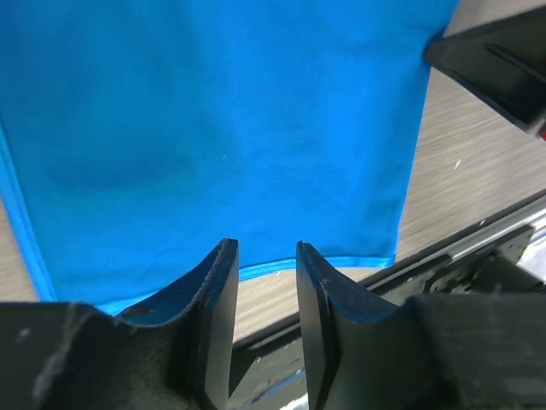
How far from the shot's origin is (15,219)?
0.154 meters

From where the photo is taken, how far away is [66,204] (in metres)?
0.162

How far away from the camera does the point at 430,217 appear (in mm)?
333

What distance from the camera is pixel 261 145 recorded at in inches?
7.77

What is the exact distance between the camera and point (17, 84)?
131 mm

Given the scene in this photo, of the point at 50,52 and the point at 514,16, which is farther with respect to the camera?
the point at 514,16

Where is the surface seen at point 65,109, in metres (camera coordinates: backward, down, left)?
(-0.143, -0.042, 0.090)

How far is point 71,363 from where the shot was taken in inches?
1.22

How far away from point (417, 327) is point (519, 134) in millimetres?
393

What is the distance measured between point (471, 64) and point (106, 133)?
207mm

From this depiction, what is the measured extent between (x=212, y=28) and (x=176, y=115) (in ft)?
0.144

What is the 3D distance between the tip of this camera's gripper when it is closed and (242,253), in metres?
0.083

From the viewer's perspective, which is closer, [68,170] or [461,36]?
[68,170]

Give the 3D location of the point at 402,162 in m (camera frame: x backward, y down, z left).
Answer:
(-0.261, -0.034, -0.100)

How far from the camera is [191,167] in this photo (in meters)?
0.184

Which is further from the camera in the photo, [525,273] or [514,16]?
[525,273]

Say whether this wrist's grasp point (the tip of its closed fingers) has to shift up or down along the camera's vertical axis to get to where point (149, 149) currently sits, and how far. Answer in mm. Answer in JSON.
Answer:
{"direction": "up", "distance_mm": 47}

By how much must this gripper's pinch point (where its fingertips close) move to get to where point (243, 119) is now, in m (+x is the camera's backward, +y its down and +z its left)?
(-0.034, -0.066, 0.013)

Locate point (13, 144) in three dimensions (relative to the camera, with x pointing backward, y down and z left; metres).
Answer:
(-0.140, -0.026, 0.110)

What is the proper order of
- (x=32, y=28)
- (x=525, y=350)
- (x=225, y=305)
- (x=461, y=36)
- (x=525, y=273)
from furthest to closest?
(x=525, y=273), (x=461, y=36), (x=32, y=28), (x=225, y=305), (x=525, y=350)

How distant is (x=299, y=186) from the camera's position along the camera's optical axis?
22.6 centimetres

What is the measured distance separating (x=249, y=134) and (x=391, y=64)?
0.335 ft

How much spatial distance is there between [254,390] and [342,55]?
31.1 cm

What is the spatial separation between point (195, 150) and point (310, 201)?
93 mm

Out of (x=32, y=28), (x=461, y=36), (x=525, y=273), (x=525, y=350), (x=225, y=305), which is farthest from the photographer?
(x=525, y=273)

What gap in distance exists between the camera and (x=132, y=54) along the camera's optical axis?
0.144m

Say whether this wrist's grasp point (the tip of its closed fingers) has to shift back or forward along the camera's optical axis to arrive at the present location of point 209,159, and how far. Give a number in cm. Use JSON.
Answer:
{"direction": "forward", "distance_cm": 3.7}
